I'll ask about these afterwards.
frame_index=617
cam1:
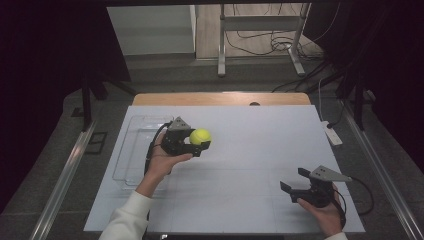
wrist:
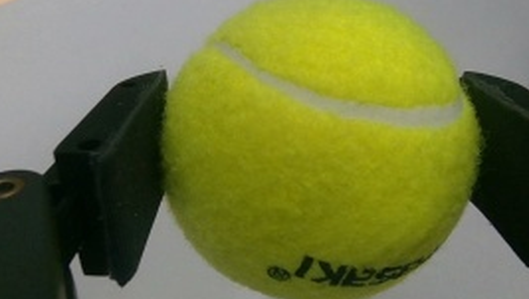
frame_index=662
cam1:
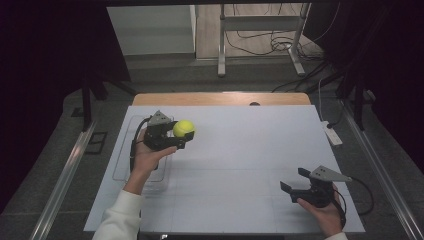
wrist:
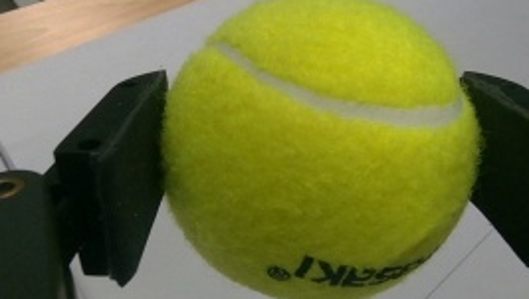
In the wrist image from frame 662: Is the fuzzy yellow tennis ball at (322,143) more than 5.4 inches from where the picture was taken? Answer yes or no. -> No
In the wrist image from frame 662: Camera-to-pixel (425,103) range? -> 3.2 inches
